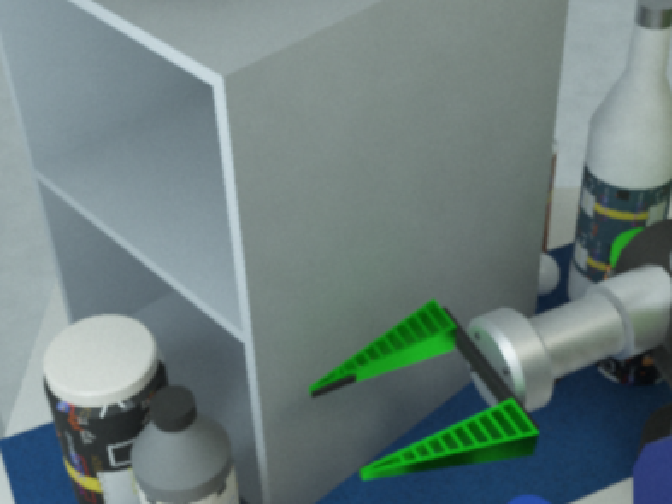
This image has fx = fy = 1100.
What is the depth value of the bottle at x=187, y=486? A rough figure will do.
73cm
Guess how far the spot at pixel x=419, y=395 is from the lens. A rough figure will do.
90cm
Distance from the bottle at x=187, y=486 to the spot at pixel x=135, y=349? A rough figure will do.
11cm
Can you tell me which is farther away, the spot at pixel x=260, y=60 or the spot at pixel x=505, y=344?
the spot at pixel x=505, y=344
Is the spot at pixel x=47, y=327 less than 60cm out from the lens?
no
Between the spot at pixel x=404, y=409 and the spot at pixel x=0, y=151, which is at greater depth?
the spot at pixel x=0, y=151
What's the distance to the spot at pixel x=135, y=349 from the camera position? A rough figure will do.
79cm
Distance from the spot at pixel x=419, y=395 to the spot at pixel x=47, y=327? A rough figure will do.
36cm
